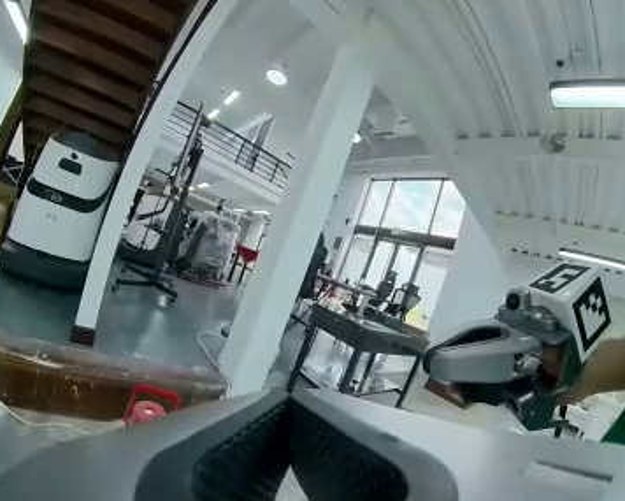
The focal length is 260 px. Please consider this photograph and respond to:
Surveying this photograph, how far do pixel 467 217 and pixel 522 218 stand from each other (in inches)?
105.34

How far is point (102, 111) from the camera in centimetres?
191.4

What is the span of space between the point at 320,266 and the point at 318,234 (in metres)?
1.586

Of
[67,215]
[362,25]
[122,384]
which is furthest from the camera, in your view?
[362,25]

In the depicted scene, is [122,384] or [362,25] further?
[362,25]

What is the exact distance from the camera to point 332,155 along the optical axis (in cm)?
151.9

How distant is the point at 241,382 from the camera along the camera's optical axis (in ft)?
4.514

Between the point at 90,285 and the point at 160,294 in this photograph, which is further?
the point at 160,294

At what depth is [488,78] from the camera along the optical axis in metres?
1.676

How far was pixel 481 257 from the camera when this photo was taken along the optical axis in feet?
18.286

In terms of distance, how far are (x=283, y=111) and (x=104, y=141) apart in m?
5.387

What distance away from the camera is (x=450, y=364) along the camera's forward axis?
209 mm

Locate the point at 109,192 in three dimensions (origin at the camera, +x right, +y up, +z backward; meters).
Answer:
(-1.440, 0.433, -1.577)

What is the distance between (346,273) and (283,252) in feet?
21.637

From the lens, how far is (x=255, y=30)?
4746 millimetres

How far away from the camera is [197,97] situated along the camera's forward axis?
19.707 ft

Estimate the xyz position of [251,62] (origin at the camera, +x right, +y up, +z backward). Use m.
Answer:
(-1.400, 4.625, -5.650)

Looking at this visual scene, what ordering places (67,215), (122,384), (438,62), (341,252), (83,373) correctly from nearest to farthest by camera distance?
(83,373)
(122,384)
(67,215)
(438,62)
(341,252)

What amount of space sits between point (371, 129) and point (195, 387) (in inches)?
293.68

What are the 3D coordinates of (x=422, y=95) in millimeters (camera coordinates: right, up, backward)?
(949, 1319, -2037)

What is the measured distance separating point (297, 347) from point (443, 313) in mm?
4580

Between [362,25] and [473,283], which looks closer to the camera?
[362,25]

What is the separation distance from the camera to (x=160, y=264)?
7.766 ft
